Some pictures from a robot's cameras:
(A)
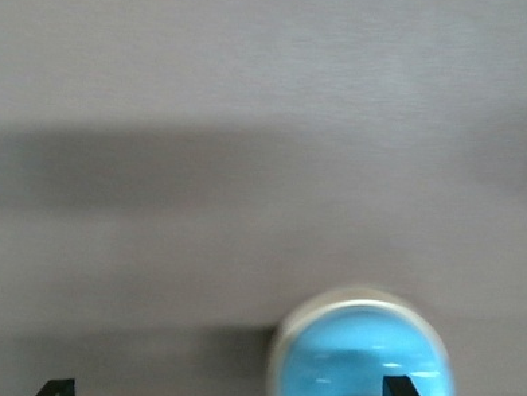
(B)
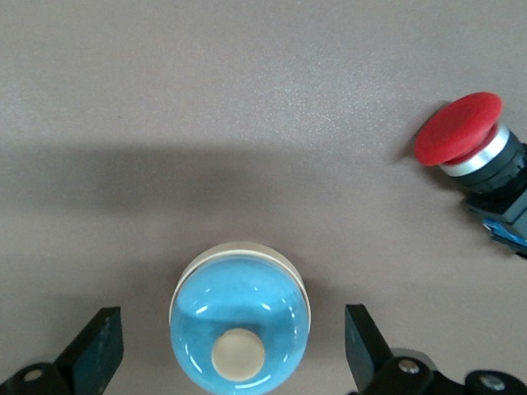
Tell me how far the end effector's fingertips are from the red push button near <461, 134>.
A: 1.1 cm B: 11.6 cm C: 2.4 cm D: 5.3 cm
B
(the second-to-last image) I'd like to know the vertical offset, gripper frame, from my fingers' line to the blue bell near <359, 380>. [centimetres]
Up by 0.3 cm
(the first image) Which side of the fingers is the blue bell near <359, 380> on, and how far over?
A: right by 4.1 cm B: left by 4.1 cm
A
